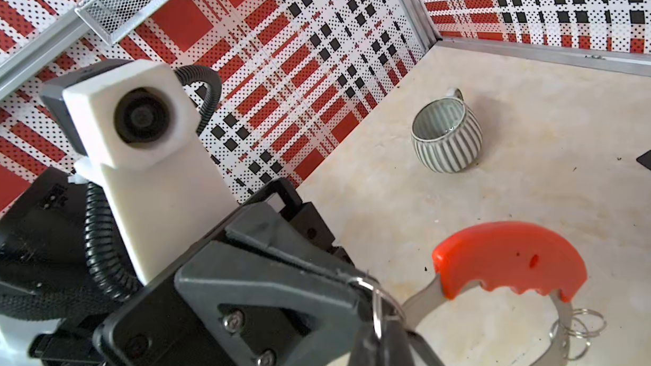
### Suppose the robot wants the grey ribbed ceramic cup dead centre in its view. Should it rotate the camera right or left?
Right

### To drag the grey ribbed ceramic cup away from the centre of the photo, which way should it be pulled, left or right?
Right

